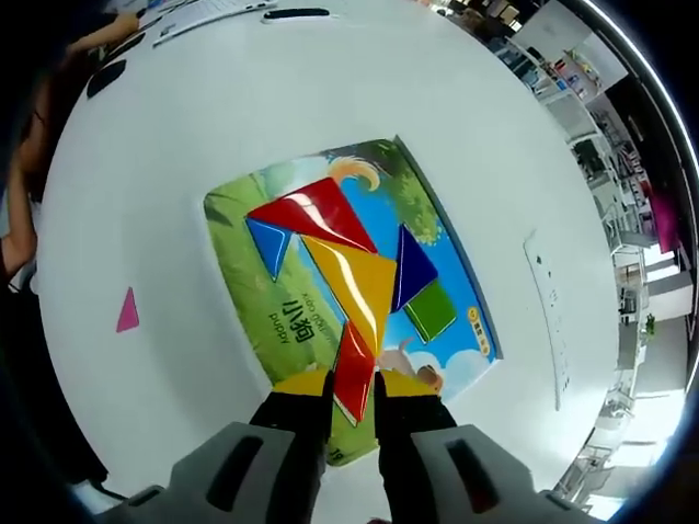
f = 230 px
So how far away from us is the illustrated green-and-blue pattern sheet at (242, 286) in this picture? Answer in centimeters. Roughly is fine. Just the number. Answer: 12
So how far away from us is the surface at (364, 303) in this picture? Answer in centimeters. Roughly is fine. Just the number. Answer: 13
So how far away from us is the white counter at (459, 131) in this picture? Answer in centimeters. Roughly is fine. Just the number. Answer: 23
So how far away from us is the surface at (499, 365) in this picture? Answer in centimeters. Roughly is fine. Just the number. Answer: 18
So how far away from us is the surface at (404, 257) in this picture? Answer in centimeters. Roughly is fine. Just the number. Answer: 15
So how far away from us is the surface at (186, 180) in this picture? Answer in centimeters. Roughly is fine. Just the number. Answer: 14
